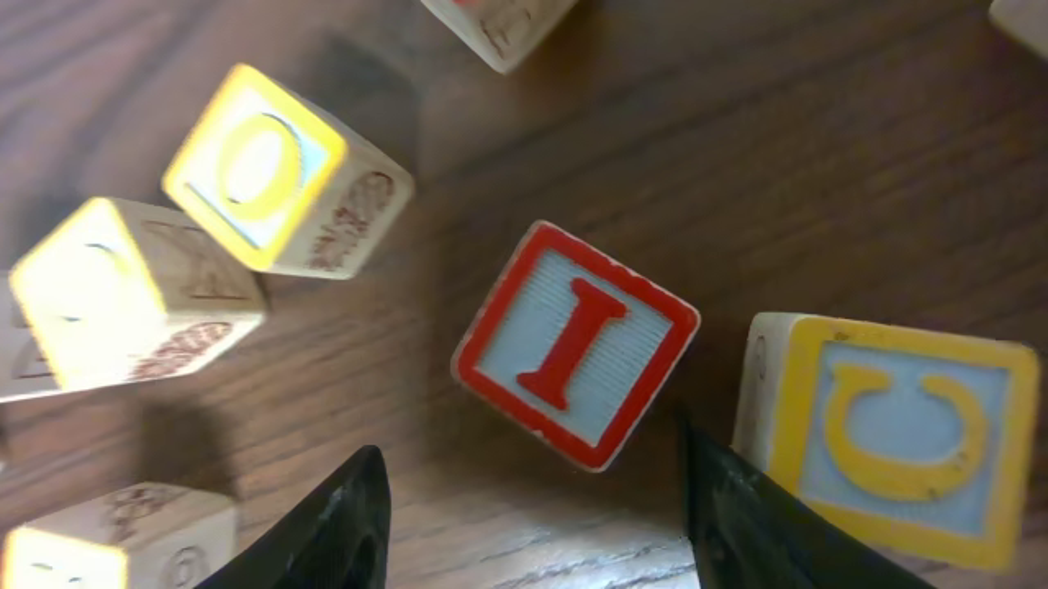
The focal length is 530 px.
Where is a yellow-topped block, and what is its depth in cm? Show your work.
Position in the image: (140, 301)
Endpoints: (70, 216), (187, 372)
Apparent size = sqrt((187 - 70)^2 + (372 - 216)^2) = 195 px
Real size: about 4.1 cm
Depth = focal length * real size / apparent size = 530 * 4.1 / 195 = 11.1 cm
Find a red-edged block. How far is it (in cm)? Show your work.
Position in the image: (580, 334)
Endpoints: (490, 293), (653, 396)
Apparent size = sqrt((653 - 490)^2 + (396 - 293)^2) = 193 px
Real size: about 3.0 cm
Depth = focal length * real size / apparent size = 530 * 3.0 / 193 = 8.2 cm
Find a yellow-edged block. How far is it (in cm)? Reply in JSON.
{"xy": [297, 193], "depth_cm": 9.4}
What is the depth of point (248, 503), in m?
0.129
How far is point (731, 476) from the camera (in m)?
0.075
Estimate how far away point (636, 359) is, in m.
0.080
